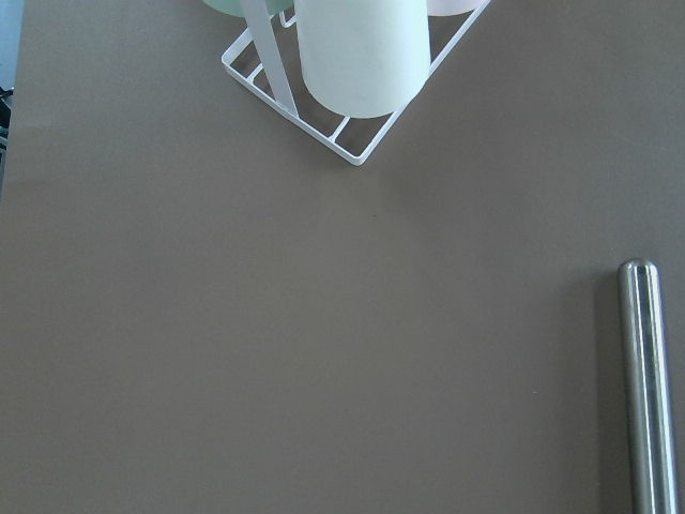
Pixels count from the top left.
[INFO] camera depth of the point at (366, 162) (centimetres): 36.8
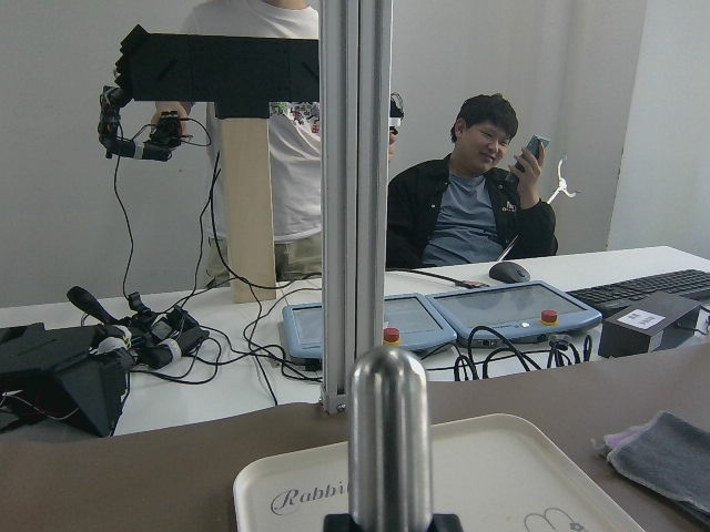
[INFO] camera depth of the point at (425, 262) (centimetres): 167.5
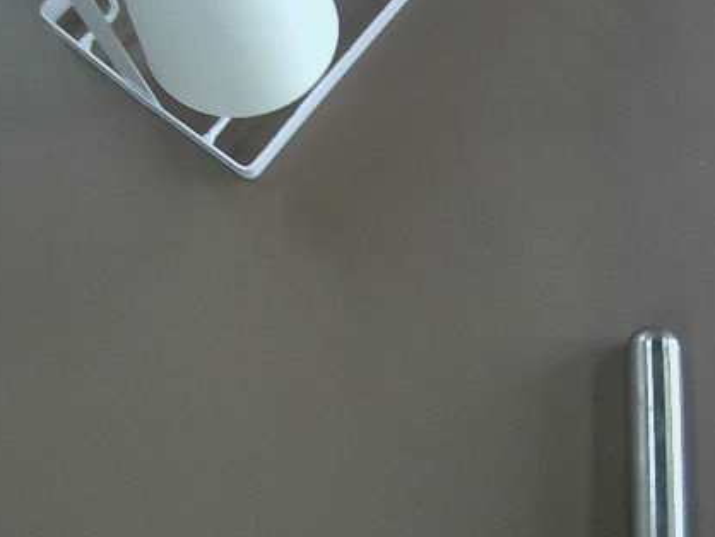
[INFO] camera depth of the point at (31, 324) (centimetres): 37.4
